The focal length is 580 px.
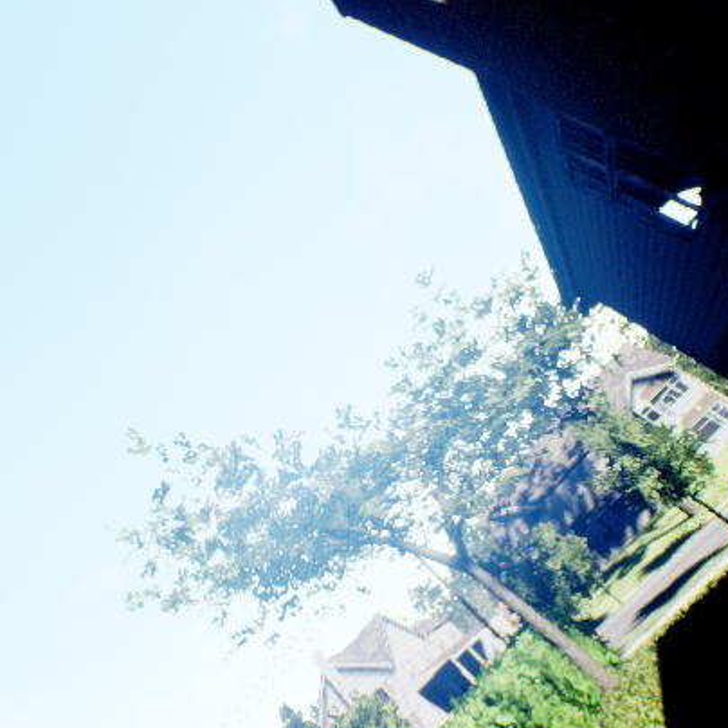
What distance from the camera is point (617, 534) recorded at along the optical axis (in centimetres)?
4990

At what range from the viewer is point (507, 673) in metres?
13.9

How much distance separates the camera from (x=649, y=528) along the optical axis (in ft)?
148

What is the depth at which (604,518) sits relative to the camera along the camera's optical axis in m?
50.8

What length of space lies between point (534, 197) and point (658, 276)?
2607mm

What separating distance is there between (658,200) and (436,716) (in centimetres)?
4818

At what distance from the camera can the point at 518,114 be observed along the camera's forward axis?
819 centimetres

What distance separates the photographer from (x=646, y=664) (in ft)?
49.2

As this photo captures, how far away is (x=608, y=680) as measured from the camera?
53.6ft

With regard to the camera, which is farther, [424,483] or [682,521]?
[682,521]

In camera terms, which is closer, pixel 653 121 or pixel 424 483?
pixel 653 121

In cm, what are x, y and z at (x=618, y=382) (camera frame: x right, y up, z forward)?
(2193, -215, 5451)

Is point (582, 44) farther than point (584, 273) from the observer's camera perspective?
No

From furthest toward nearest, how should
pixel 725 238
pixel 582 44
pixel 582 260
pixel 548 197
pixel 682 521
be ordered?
pixel 682 521, pixel 582 260, pixel 548 197, pixel 725 238, pixel 582 44

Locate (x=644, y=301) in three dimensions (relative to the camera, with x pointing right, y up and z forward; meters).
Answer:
(5.44, 1.11, 12.58)

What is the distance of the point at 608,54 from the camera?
5.15m

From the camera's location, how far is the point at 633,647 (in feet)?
72.3

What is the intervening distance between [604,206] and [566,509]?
46.9 metres

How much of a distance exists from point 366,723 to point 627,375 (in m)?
35.4

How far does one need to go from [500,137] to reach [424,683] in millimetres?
55031

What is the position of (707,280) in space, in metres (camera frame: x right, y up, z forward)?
(4.96, 1.14, 9.51)

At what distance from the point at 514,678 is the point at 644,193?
1136 centimetres

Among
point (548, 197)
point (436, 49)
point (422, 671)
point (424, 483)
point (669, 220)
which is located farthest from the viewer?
point (422, 671)
